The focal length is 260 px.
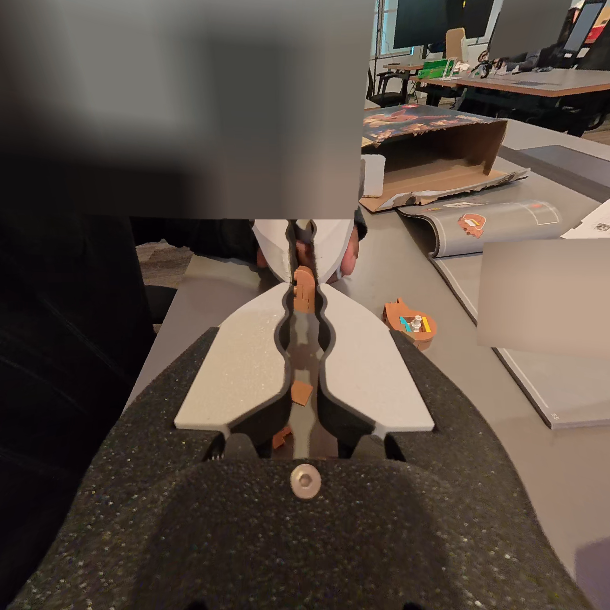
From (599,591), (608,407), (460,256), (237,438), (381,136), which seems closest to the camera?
(237,438)

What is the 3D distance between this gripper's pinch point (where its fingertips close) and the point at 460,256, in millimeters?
233

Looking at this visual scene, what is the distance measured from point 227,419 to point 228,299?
234mm

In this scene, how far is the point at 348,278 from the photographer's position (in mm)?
291

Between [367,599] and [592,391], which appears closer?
[367,599]

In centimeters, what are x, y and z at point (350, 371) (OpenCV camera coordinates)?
(1.4, 2.0, 7.8)

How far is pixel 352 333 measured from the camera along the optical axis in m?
0.09

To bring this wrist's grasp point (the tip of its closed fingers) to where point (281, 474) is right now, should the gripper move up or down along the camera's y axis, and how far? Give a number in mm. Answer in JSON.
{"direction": "down", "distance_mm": 43}

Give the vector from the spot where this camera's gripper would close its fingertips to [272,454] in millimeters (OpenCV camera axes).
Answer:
(-21, 109, 26)

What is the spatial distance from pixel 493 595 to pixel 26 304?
0.731 ft

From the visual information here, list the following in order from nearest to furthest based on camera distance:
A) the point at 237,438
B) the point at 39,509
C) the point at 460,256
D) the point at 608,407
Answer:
the point at 237,438 < the point at 39,509 < the point at 608,407 < the point at 460,256

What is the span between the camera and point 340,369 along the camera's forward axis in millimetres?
79

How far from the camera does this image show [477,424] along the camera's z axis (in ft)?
0.21

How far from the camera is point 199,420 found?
0.06 m

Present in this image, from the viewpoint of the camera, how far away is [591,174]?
1.339 ft

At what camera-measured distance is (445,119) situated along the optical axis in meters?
0.45

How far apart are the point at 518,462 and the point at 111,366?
0.946 feet

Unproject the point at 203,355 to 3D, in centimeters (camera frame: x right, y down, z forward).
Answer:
(-3.3, 1.6, 8.3)

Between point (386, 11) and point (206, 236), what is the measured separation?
6547 mm

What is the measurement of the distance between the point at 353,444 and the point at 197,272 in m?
0.31

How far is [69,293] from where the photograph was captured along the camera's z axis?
0.18 metres

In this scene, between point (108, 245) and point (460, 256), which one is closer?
point (108, 245)

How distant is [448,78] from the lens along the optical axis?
2649 millimetres

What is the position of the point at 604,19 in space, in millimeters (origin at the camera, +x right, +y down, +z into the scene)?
(2714, -2584, 2317)

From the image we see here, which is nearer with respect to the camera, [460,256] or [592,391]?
[592,391]

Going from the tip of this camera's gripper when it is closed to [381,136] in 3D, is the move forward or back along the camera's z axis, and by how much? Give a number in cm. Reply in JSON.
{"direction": "forward", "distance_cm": 26.6}

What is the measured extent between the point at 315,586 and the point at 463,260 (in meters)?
0.32
